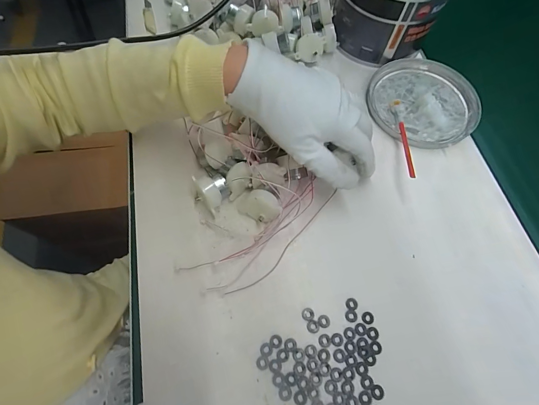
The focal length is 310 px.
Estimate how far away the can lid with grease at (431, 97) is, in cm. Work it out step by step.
Edge pixels: (366, 103), (481, 103)
True span across the view ≈ 14.1 cm
Apparent span = 481 - 366 = 115 px
Distance from the camera = focal length * true span / apparent span = 310 * 14.1 / 115 = 38.0 cm
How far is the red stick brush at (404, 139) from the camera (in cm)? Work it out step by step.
Edge pixels: (394, 100), (410, 177)
True span across the view ≈ 9.1 cm
Apparent span = sqrt((410 - 394)^2 + (177 - 100)^2) = 79 px
Distance from the camera = focal length * true span / apparent span = 310 * 9.1 / 79 = 35.7 cm
